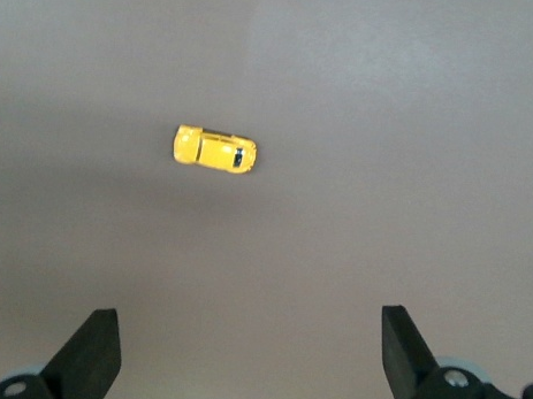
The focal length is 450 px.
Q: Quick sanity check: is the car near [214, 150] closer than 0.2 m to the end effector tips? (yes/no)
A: no
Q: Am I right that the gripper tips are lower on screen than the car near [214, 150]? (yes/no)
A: yes
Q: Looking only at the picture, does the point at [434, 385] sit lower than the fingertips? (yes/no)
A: yes
